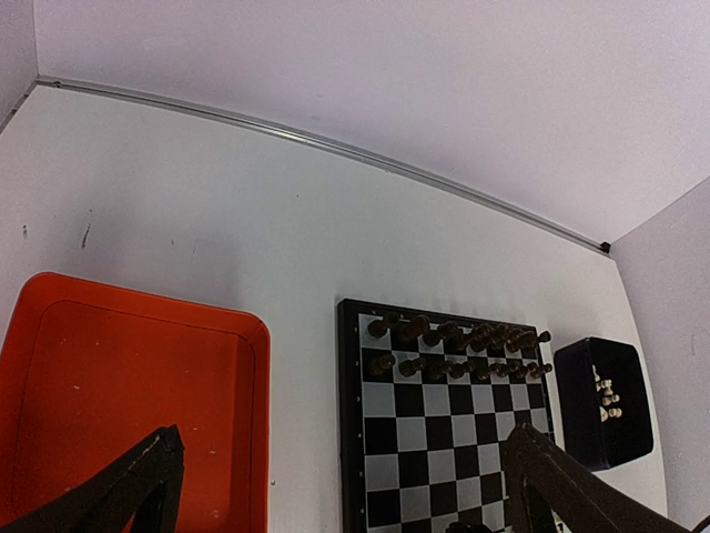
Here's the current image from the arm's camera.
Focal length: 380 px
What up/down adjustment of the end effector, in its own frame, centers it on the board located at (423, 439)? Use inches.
It's 7.6 inches down.
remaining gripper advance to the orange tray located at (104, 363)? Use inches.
Around 4.8 inches to go.
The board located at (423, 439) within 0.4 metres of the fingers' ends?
Yes
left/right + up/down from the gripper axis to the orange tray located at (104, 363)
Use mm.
Move 183 millimetres left and 88 millimetres down.
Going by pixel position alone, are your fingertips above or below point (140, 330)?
The fingertips appear below point (140, 330) in the photo.
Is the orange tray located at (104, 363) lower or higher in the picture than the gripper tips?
The orange tray located at (104, 363) is higher in the picture.
